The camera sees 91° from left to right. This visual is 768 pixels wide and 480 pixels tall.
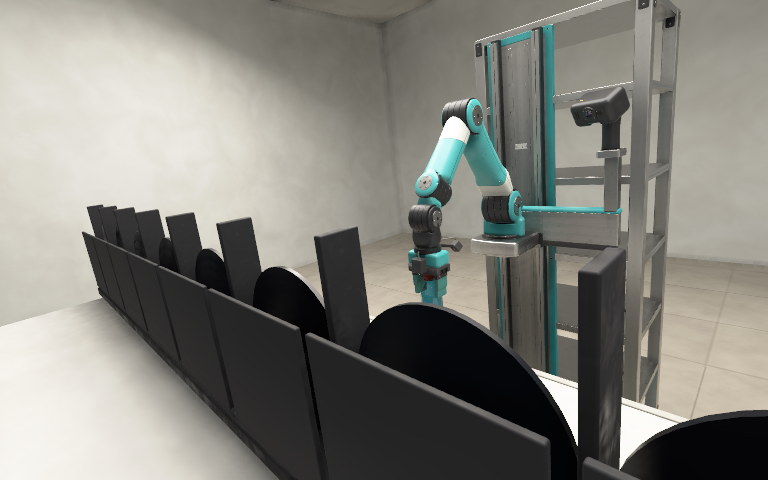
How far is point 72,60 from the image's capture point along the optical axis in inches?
125.70

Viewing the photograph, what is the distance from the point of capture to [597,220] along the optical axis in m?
1.137

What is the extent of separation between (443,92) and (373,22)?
1.533 metres

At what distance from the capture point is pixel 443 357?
1.450ft

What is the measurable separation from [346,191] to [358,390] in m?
5.035

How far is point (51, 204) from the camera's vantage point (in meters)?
3.173

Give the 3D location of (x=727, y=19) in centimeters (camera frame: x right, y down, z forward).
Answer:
(279.7, -179.6, 309.4)

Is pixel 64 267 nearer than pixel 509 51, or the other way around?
pixel 509 51

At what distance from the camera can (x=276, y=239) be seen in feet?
15.298

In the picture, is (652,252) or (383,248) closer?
(652,252)

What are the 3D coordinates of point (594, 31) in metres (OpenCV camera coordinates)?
(0.719, -0.712, 1.298)

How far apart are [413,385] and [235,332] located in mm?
432

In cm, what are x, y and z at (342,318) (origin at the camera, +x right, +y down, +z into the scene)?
(-6.0, 11.3, 54.8)

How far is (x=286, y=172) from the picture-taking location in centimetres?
468.5

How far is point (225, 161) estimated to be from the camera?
415.2 centimetres

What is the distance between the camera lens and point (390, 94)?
576.1 cm

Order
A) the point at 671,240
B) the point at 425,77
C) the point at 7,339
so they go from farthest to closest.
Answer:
the point at 425,77 → the point at 671,240 → the point at 7,339

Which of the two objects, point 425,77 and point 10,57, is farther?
point 425,77

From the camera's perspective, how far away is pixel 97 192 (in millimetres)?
3384

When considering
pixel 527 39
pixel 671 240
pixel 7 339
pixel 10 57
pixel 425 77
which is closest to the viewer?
pixel 527 39

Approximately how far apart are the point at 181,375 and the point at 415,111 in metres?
5.086

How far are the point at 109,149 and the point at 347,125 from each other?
2820 mm

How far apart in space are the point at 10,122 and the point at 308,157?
2.738 m
